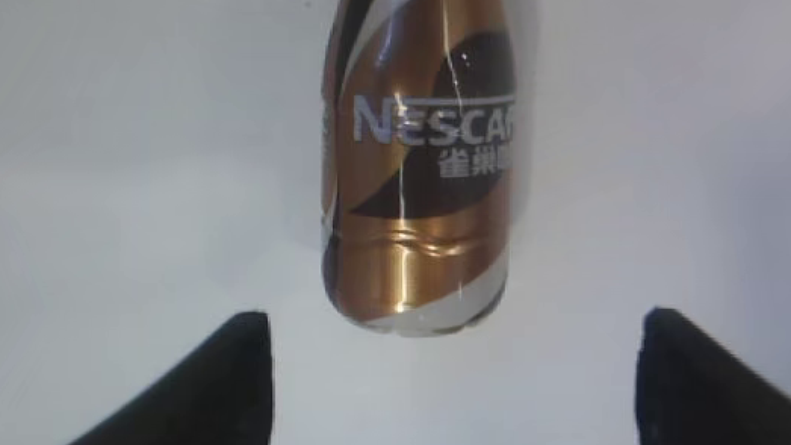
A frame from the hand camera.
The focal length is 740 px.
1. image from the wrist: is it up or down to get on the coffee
up
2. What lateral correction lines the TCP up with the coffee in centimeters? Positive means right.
-0.8
